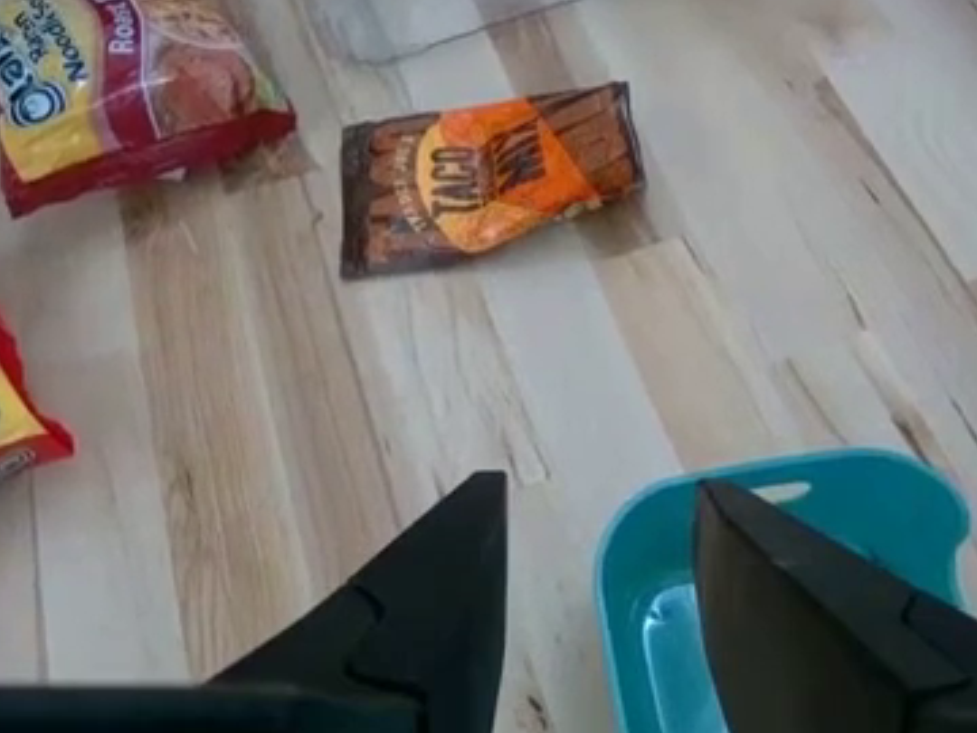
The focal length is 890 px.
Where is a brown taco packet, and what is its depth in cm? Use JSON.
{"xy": [462, 177], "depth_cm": 36.1}
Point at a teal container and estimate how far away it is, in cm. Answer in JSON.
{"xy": [867, 495], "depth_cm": 25.5}
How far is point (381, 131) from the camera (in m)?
0.379
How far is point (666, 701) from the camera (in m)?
0.269
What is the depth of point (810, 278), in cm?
34.1
